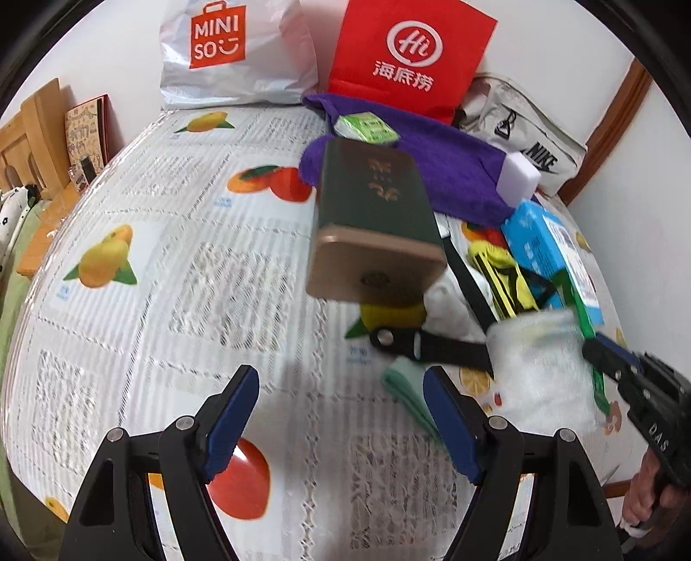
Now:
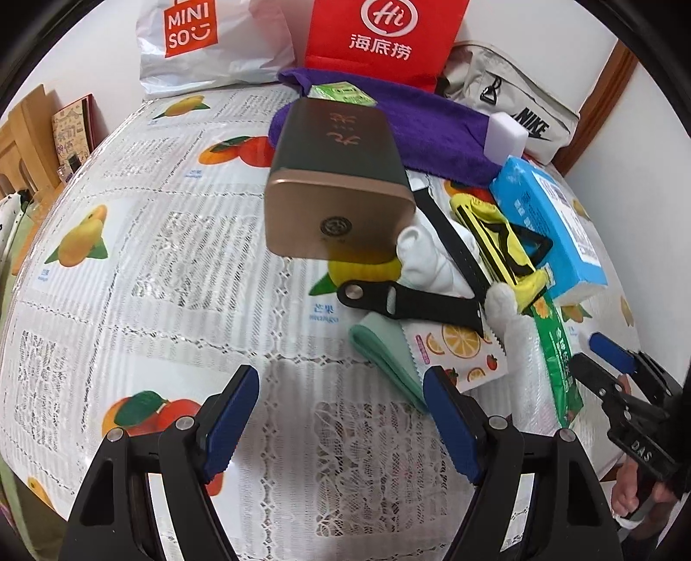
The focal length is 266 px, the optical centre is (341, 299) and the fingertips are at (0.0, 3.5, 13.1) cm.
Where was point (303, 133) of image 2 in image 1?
[345, 182]
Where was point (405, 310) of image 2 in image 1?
[429, 354]
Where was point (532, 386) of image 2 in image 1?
[536, 415]
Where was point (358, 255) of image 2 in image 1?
[387, 300]
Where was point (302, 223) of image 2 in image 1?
[343, 274]
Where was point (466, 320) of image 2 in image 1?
[479, 363]
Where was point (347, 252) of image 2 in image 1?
[377, 296]
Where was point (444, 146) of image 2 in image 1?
[462, 186]
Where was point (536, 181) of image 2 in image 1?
[546, 227]
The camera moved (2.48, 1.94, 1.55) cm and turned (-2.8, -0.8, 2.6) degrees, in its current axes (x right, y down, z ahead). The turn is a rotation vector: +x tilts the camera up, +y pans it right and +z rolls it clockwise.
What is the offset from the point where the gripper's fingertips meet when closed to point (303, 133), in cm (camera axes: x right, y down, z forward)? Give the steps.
In image 1: (345, 182)
Lens distortion: too large to triangulate
Estimated depth ≈ 13.7 cm
Right of the camera ≈ -2.3 cm
Down from the camera ≈ -10.1 cm
Offset = (right, down, depth) − fingertips = (-2.3, -10.1, 13.7) − (0.0, 3.5, 13.1) = (-2.3, -13.6, 0.6) cm
Between the fingers? no
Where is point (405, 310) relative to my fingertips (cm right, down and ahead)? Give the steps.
In image 1: (429, 354)
Lens distortion: too large to triangulate
Estimated depth ≈ 15.4 cm
Right of the camera = (x − centre x) × depth ÷ focal length = (405 − 341) × 15.4 ÷ 266 = 3.7 cm
Down from the camera = (y − centre y) × depth ÷ focal length = (310 − 299) × 15.4 ÷ 266 = 0.6 cm
Offset = (right, down, depth) − fingertips = (3.7, 0.6, 15.4) − (0.0, 3.5, 13.1) = (3.7, -2.9, 2.3) cm
Between the fingers? no
